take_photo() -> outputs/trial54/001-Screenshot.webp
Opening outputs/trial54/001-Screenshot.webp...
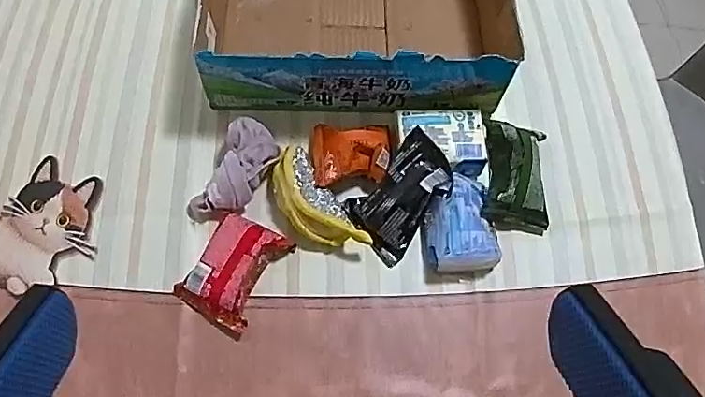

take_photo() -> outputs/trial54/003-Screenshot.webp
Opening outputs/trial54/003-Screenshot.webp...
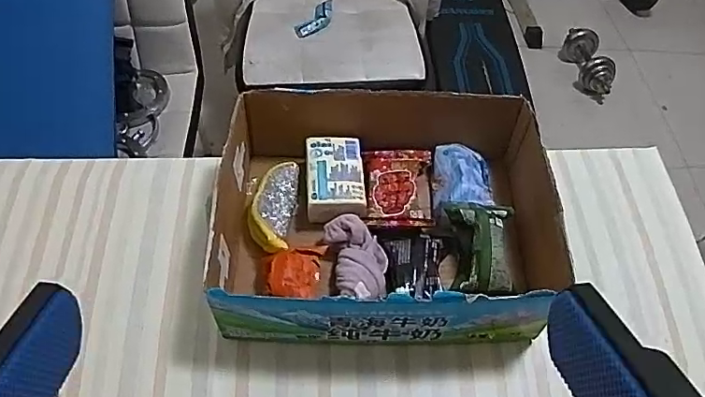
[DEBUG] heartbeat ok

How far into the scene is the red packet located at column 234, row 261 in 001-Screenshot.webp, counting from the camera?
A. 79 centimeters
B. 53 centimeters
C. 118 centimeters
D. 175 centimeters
B. 53 centimeters
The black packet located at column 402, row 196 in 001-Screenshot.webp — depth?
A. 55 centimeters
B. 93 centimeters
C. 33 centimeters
A. 55 centimeters
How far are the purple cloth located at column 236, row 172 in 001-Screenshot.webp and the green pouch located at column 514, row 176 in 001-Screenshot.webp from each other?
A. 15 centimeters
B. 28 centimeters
B. 28 centimeters
